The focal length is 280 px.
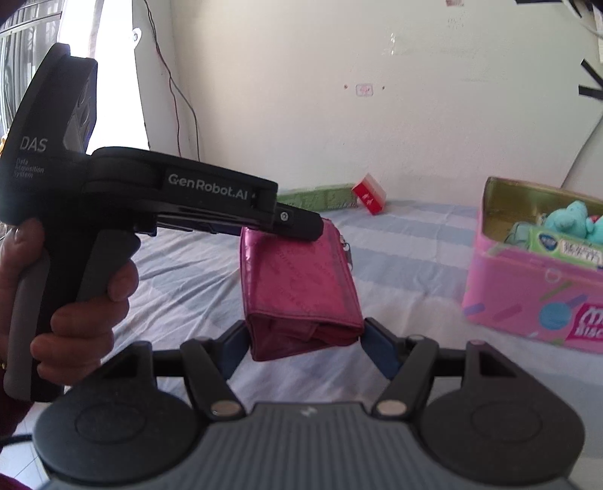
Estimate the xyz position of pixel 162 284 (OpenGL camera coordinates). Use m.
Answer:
(-0.175, -0.029, -0.304)

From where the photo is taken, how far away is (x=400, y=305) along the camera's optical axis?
0.23 meters

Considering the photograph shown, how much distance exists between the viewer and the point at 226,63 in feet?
1.81

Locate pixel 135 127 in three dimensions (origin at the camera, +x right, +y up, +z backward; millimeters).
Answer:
(-504, 386, -640)

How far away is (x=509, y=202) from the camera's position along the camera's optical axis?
36.2cm

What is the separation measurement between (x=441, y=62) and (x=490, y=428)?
507 millimetres

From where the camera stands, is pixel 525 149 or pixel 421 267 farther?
pixel 525 149

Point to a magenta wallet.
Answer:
(302, 286)

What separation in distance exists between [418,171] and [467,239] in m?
0.20

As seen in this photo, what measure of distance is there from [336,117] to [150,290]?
44.7 cm

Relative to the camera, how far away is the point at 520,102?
302 mm

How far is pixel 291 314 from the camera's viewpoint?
0.11 metres

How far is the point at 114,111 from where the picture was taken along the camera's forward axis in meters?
0.62

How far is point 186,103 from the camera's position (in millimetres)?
681

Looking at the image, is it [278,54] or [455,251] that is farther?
[278,54]

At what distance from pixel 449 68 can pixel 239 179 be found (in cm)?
45.2

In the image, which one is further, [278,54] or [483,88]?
[278,54]

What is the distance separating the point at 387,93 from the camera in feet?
1.39
